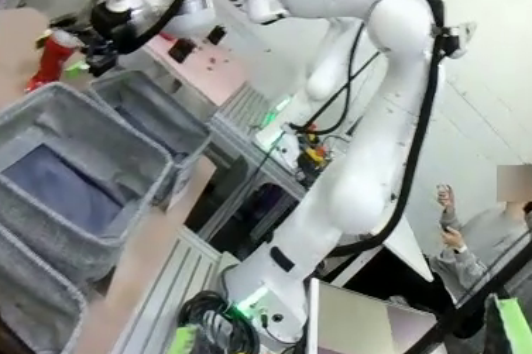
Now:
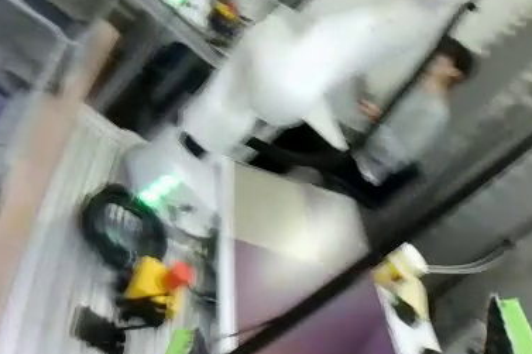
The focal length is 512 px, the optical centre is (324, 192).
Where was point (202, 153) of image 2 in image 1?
[289, 266]
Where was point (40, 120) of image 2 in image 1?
[147, 227]
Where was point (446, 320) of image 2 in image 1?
out of view
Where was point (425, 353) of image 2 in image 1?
out of view
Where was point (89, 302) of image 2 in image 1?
out of view
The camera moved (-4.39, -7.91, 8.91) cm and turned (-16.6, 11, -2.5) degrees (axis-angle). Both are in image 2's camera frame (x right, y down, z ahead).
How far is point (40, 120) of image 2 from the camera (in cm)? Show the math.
In image 1: (147, 227)
Lens distortion: too large to triangulate
Depth by eye: about 59.8 cm
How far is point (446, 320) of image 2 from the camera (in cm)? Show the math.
In image 1: out of view, so can't triangulate
Depth by eye: about 278.2 cm
